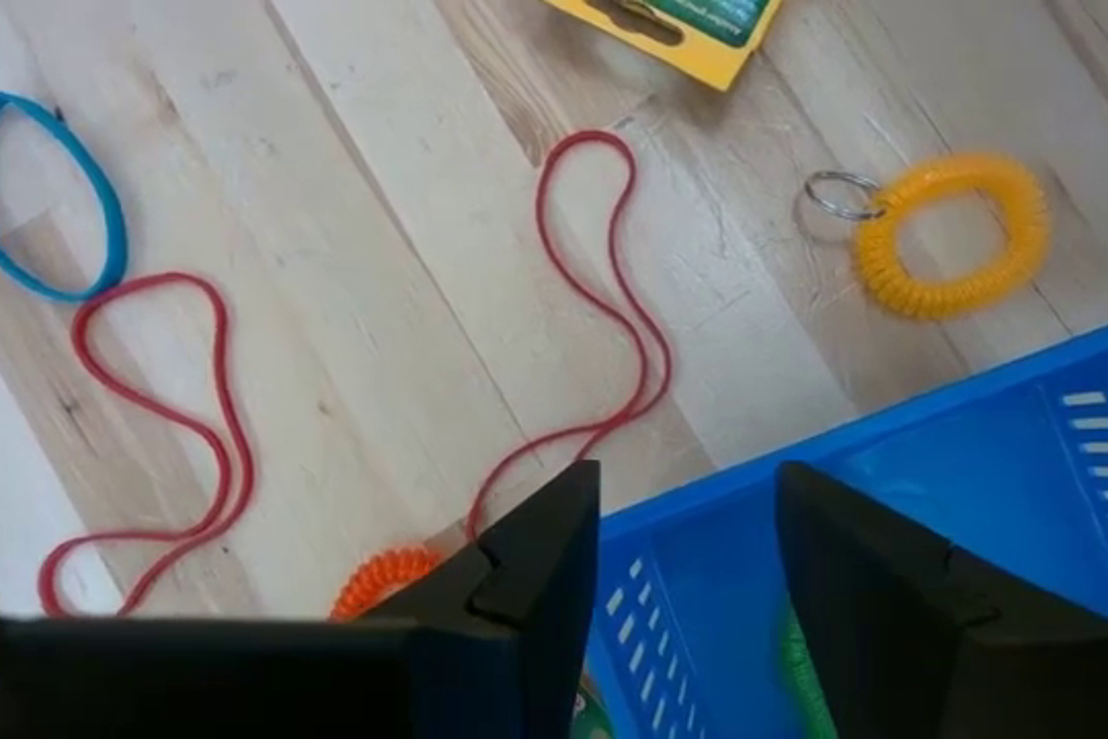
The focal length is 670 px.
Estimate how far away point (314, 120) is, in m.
0.208
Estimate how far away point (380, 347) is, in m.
0.204
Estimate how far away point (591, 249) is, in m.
0.203
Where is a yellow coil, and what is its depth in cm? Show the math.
Pixel: (920, 298)
Edges: (856, 267), (1045, 204)
Apparent size = sqrt((1045 - 856)^2 + (267 - 204)^2) = 199 px
Real size ≈ 5.7 cm
Depth = focal length * real size / apparent size = 670 * 5.7 / 199 = 19.2 cm
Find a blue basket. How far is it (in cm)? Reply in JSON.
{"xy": [1088, 462], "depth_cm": 18.8}
